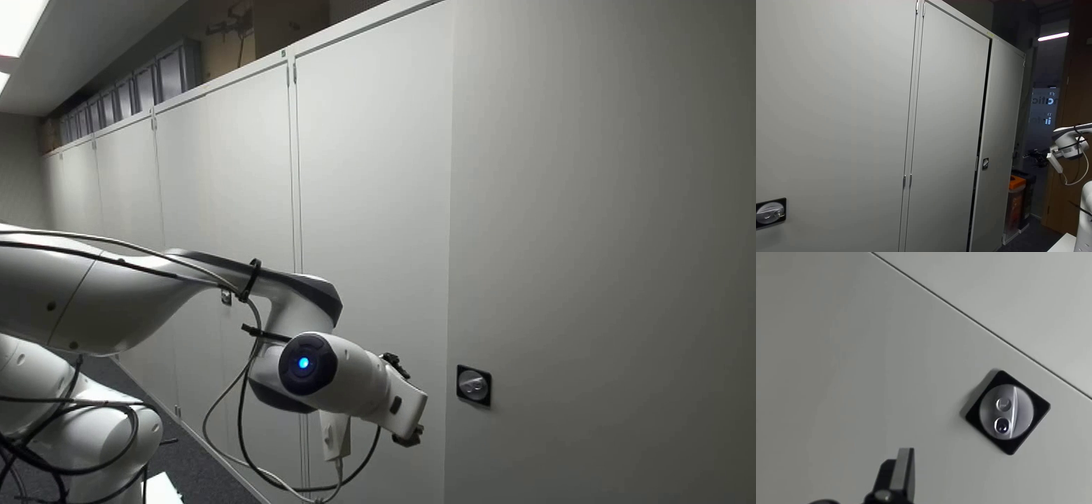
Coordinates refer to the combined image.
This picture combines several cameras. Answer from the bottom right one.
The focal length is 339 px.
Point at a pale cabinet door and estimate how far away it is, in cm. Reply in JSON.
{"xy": [823, 390], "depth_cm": 62.3}
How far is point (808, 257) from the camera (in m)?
0.678
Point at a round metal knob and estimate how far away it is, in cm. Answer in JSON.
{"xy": [1006, 412], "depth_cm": 47.4}
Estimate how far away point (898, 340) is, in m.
0.574
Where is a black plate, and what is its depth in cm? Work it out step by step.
Location: (1041, 407)
Opposite edges: (980, 391), (1031, 431)
Size in pixels = sqrt((1031 - 980)^2 + (431 - 391)^2) = 65 px
Physical size: about 9.6 cm
Distance from the camera = focal length * physical size / size in pixels = 339 * 9.6 / 65 = 50.1 cm
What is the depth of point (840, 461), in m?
0.590
